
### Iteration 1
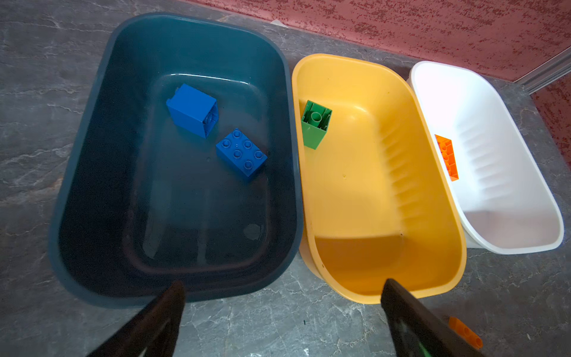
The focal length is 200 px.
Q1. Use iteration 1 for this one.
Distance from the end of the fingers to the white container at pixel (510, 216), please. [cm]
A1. 36.8


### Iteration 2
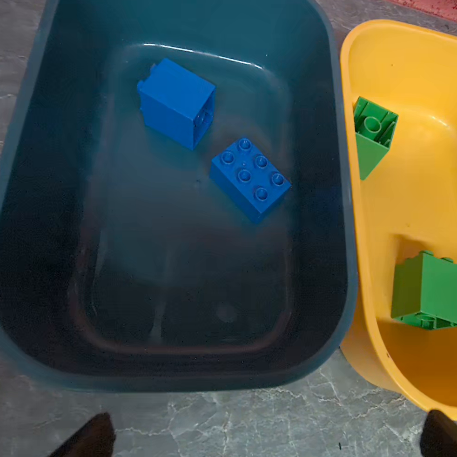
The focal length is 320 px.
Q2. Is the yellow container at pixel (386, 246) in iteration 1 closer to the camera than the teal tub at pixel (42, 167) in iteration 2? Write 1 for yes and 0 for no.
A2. 0

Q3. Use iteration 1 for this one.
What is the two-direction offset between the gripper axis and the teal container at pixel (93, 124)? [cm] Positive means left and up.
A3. 14.1, 5.3

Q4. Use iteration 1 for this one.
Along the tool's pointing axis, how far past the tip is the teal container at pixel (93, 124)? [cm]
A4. 9.2

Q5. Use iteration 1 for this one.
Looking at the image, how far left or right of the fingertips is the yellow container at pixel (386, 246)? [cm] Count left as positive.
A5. -12.6

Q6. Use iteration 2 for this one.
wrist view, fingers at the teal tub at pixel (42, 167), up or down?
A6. up

